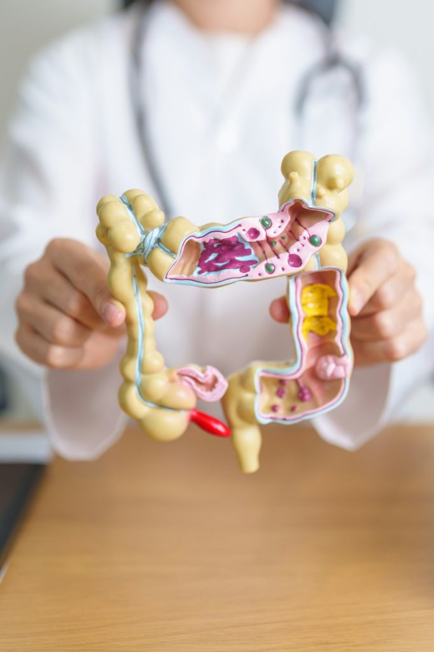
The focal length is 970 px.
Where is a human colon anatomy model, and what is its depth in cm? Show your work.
Position in the image: (226, 263)
Opposite edges: (172, 438), (310, 154)
Size in the image = sqrt((310 - 172)^2 + (438 - 154)^2) = 316 px
True size ≈ 17.8 cm
Depth = focal length * true size / size in the image = 970 * 17.8 / 316 = 54.6 cm
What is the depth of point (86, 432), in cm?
76.1
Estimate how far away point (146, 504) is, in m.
0.71
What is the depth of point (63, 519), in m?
0.69
